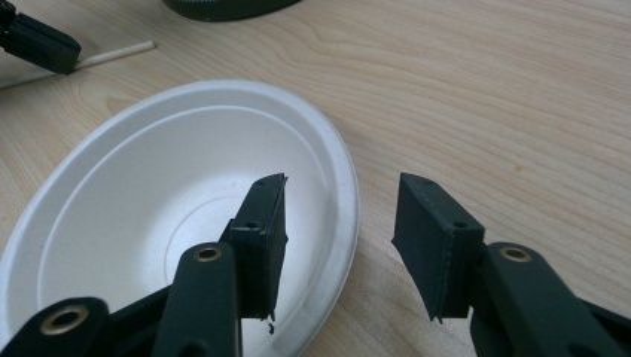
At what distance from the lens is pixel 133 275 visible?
0.496ft

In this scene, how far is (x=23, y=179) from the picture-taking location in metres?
0.203

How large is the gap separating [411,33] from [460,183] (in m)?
0.114

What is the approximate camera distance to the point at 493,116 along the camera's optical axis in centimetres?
16.5

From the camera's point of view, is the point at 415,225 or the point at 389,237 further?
the point at 389,237

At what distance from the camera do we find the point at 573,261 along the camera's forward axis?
0.411 ft

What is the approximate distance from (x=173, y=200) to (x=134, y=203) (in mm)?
18

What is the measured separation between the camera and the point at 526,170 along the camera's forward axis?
147mm

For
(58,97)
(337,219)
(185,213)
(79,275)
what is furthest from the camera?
(58,97)

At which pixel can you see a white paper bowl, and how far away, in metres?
[148, 194], 0.167 metres

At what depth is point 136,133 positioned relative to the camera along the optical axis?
0.501 feet

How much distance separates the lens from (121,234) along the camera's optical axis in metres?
0.157

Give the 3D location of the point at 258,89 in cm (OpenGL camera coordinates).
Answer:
(-2.5, 3.9, -14.3)

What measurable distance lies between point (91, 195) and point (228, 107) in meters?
0.075

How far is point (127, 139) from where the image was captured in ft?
0.500

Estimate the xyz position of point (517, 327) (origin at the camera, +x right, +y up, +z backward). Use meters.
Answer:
(0.033, -0.024, -0.052)

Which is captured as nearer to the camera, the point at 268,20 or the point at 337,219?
the point at 337,219

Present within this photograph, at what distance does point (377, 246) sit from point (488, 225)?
48mm
